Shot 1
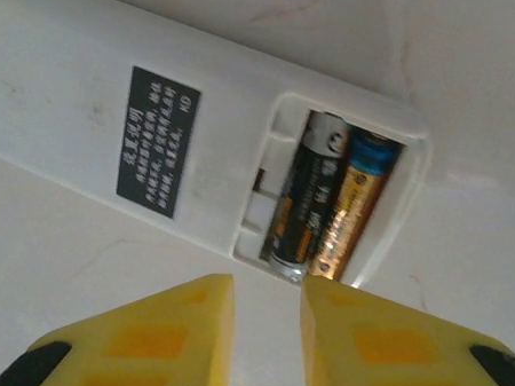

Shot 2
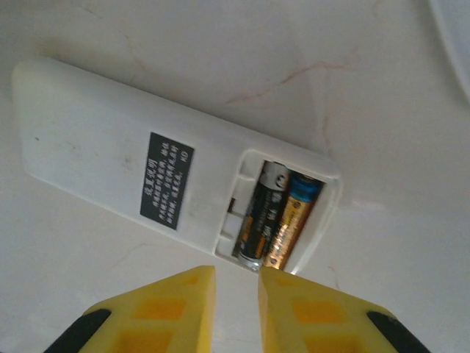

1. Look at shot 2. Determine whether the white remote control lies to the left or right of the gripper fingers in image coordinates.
left
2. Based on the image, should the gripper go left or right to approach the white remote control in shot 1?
left
